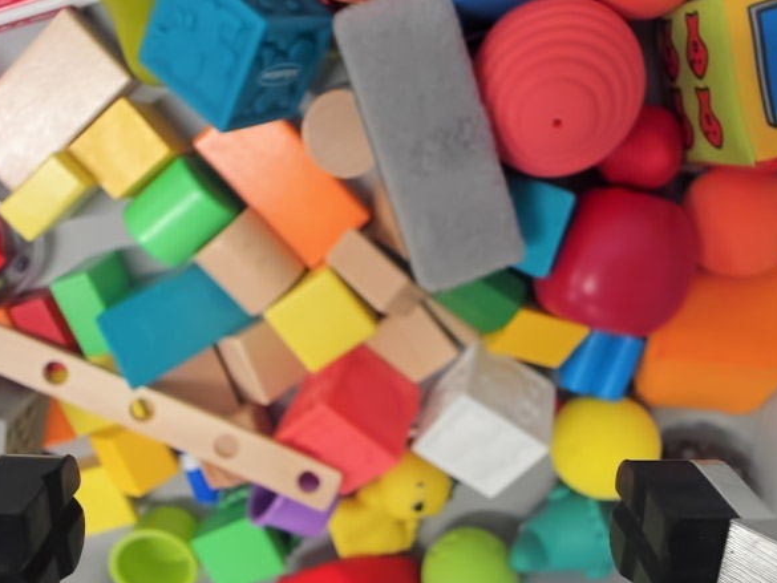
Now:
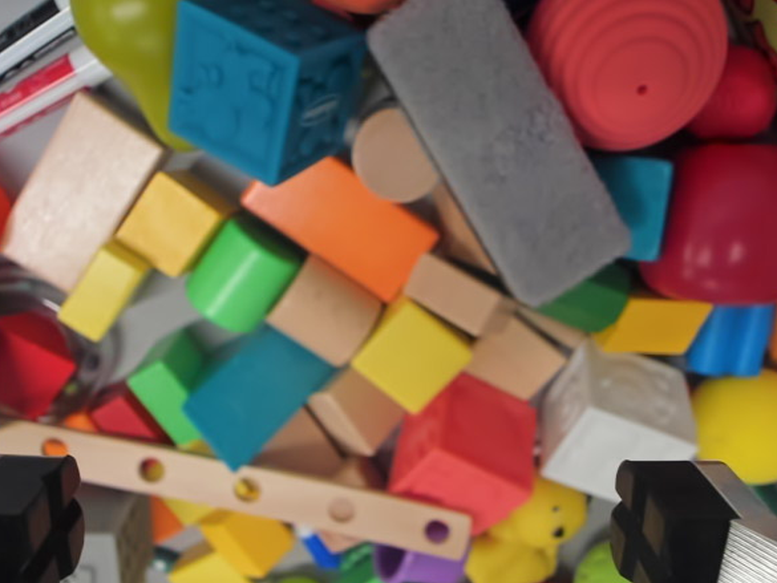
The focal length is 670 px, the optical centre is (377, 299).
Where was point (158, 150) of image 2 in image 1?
[126, 79]
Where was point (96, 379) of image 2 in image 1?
[22, 279]
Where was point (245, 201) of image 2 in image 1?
[198, 144]
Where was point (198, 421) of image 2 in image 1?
[109, 335]
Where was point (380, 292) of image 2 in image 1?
[305, 256]
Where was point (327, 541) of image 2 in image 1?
[208, 476]
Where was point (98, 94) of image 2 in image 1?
[83, 16]
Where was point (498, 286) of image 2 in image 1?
[408, 271]
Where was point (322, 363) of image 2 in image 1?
[238, 309]
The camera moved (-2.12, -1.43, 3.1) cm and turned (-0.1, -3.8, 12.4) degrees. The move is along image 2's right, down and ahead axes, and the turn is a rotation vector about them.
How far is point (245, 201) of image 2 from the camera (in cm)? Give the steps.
Same point in image 1: (198, 144)
Lens distortion: small
Corrected for the turn = (198, 144) rotated by (0.1, 3.8, -12.4) degrees = (216, 182)
Parallax in x = 216 - 245 = -29 px
Pixels from centre = 216 - 377 = -161 px
Depth = (focal length * move right - pixels from centre * move ahead) / parallax = (670 * (-2.12) - (-161) * 3.1) / (-29) = (-1420.4 - (-499.1)) / (-29) = -921.3 / (-29) = 31.8 cm
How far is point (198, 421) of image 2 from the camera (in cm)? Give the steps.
Same point in image 1: (109, 335)
Lens distortion: small
Corrected for the turn = (109, 335) rotated by (0.1, 3.8, -12.4) degrees = (172, 384)
Parallax in y = 384 - 421 = -37 px
Pixels from centre = 384 - 299 = 85 px
Depth = (focal length * move down - pixels from centre * move ahead) / parallax = (670 * (-1.43) - 85 * 3.1) / (-37) = (-958.1 - 263.5) / (-37) = -1221.6 / (-37) = 33.0 cm
